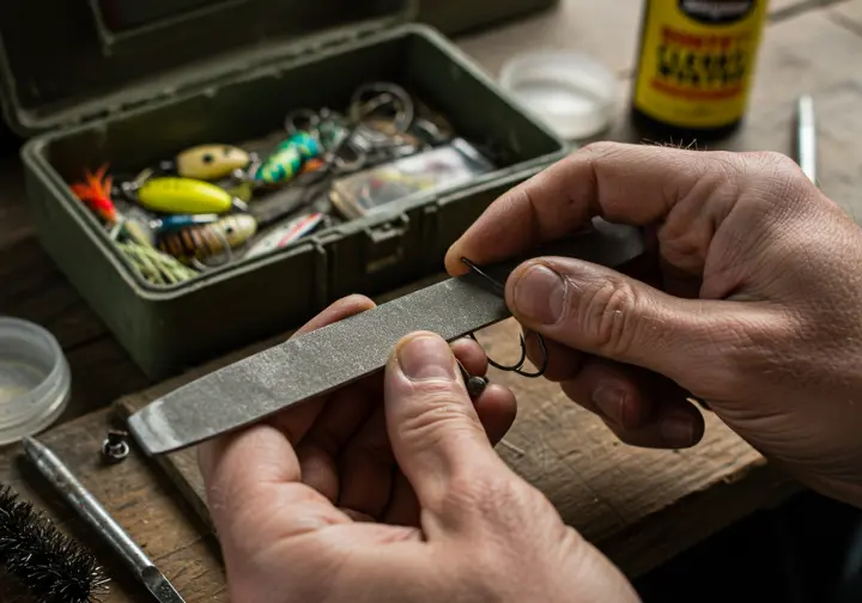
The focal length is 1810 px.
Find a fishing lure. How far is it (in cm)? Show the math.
Position in the image: (182, 196)
Endpoints: (127, 189), (243, 203)
Span in pixels = sqrt((243 - 127)^2 + (203 - 189)^2) = 117 px
True span: about 5.0 cm
Distance = focal length * true span / span in pixels = 1810 * 5.0 / 117 = 77.4 cm
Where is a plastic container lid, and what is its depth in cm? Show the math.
Position in the image: (563, 90)
Endpoints: (503, 66), (613, 111)
Span in pixels = sqrt((613 - 503)^2 + (111 - 66)^2) = 119 px
True span: about 5.8 cm
Distance = focal length * true span / span in pixels = 1810 * 5.8 / 119 = 88.2 cm
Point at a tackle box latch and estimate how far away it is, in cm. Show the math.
Position in the image: (386, 243)
Endpoints: (369, 273), (402, 214)
Span in pixels = sqrt((402 - 369)^2 + (273 - 214)^2) = 68 px
True span: about 2.7 cm
Distance = focal length * true span / span in pixels = 1810 * 2.7 / 68 = 71.9 cm
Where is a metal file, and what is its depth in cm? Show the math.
Position in the image: (351, 349)
Endpoints: (135, 436), (635, 231)
Span in pixels = sqrt((635 - 135)^2 + (436 - 231)^2) = 540 px
True span: about 18.4 cm
Distance = focal length * true span / span in pixels = 1810 * 18.4 / 540 = 61.7 cm
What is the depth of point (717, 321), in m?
0.612
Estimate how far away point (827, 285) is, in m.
0.618
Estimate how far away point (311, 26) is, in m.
0.825
